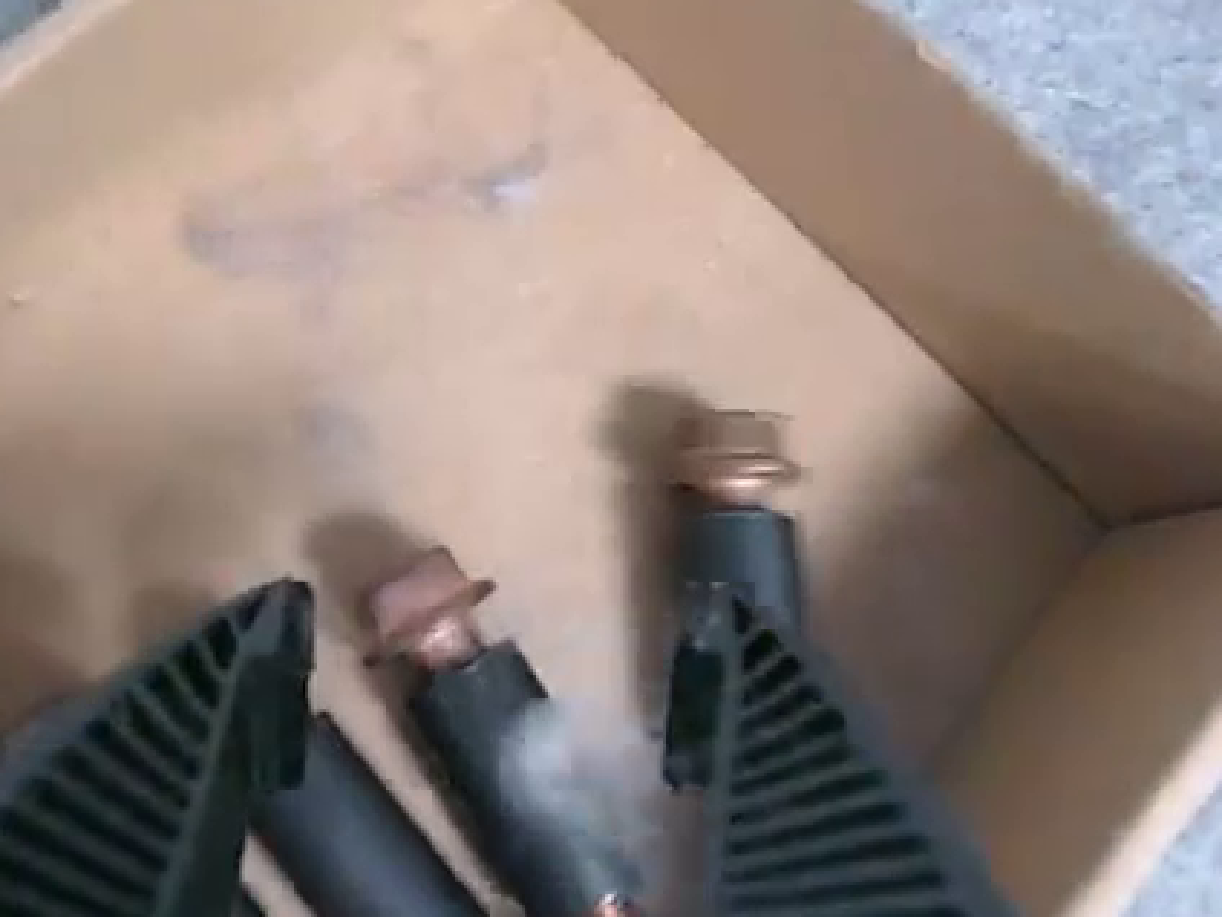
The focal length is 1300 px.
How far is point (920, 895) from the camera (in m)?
0.085
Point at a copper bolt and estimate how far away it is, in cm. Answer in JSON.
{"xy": [736, 459], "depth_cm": 19.0}
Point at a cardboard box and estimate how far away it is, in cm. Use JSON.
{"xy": [479, 145], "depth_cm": 21.4}
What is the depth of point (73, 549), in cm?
18.9
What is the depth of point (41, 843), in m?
0.088
